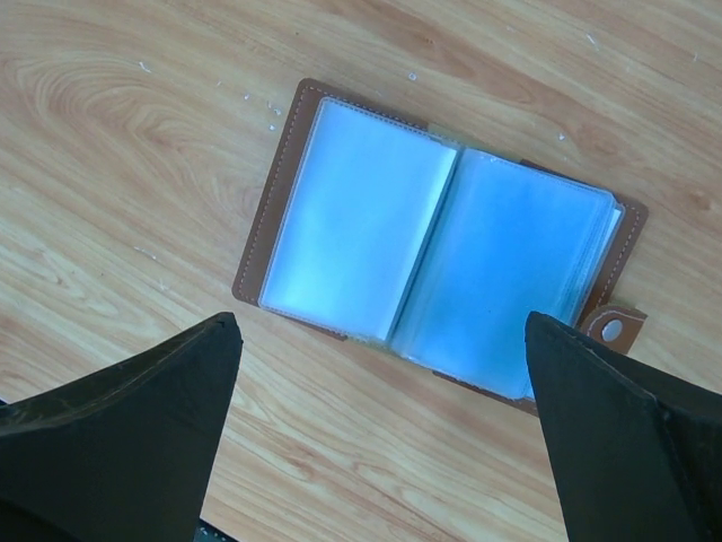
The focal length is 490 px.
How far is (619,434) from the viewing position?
0.285 ft

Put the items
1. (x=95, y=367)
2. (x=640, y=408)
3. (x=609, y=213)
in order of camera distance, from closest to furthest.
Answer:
(x=640, y=408) < (x=609, y=213) < (x=95, y=367)

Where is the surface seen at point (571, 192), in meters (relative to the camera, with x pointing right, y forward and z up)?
(0.085, 0.192, 0.032)

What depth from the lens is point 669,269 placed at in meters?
0.202

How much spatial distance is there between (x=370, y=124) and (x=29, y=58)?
0.175 meters

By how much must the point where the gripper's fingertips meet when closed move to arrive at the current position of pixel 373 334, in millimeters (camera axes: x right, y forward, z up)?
(5, 68, -11)

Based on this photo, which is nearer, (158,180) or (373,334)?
(373,334)

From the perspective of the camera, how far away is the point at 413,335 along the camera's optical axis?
0.697ft

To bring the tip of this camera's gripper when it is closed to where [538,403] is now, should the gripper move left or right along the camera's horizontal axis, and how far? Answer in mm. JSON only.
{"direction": "right", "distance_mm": 49}

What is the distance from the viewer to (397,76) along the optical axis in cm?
21.0

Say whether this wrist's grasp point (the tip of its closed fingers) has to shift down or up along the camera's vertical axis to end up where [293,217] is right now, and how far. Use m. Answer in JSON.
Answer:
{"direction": "up", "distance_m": 0.041}

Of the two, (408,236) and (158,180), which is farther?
(158,180)

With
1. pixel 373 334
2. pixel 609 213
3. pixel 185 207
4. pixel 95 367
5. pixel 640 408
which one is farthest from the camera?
pixel 95 367

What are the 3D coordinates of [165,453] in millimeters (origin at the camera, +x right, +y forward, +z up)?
(-41, 102, -38)

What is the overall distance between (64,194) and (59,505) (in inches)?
8.61

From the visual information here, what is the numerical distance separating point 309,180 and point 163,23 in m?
0.102

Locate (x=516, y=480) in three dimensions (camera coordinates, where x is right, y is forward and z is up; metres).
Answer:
(0.075, 0.229, -0.101)

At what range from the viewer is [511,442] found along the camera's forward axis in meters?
0.227

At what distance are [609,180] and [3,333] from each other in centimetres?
31.5

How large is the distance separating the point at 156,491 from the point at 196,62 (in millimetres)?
192

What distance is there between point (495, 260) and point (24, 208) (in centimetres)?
23.7

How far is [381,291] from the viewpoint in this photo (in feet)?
0.700

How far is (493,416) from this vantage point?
22.6 centimetres

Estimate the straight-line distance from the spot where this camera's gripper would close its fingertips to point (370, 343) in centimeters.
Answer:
7.7

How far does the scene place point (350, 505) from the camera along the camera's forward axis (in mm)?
247

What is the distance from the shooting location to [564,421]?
11.4cm

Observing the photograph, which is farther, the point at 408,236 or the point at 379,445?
the point at 379,445
